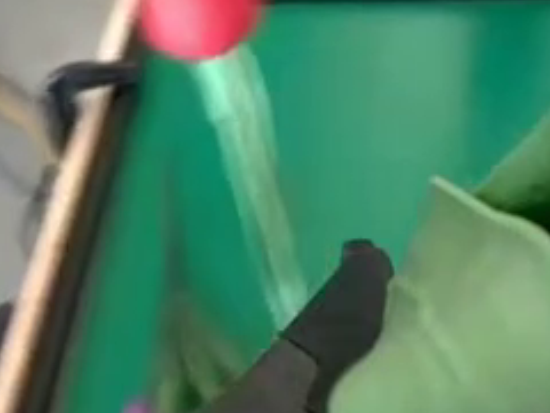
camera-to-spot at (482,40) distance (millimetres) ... 665
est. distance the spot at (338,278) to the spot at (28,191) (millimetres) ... 1723
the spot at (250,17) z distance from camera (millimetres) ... 224
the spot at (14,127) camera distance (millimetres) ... 1857
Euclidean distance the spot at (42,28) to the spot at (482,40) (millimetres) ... 1706
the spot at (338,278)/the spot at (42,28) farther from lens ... spot at (42,28)
